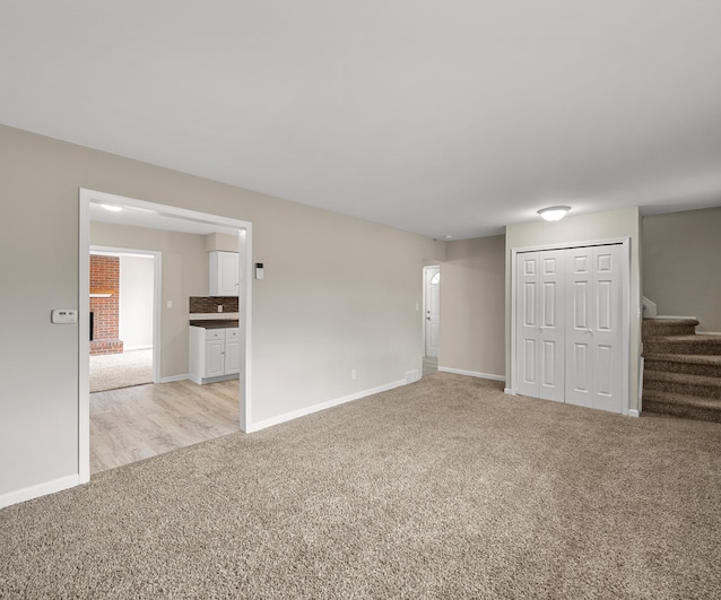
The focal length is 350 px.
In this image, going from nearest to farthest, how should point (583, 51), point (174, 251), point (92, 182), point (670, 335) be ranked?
point (583, 51) → point (92, 182) → point (670, 335) → point (174, 251)

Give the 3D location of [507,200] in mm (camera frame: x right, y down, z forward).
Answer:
(1632, -1100, 3919)

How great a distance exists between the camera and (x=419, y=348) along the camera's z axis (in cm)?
605

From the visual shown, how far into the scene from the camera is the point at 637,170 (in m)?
3.01

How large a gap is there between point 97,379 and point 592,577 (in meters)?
6.91

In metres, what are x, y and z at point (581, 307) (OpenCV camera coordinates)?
(2.84, 0.10, 4.55)

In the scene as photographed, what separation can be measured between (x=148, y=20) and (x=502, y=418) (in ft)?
14.4

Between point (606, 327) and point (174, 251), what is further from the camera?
point (174, 251)

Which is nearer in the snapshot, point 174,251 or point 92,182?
point 92,182

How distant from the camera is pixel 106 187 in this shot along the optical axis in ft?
8.93

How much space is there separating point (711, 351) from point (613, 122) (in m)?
4.05

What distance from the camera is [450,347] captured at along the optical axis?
6.66 m

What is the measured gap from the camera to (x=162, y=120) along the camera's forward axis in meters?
2.25

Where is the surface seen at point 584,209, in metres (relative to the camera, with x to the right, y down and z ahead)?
(2.71, -1.09, 4.28)

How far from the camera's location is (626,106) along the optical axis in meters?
2.05

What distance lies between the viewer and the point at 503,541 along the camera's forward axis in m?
2.00

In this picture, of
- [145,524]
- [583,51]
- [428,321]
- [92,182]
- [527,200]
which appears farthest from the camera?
[428,321]

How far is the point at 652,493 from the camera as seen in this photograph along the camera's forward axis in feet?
8.20

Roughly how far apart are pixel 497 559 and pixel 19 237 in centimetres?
353

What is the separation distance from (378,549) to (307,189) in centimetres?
309

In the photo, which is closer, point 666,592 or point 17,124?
point 666,592

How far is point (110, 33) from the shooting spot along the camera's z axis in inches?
59.6

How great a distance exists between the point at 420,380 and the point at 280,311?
3.05 metres
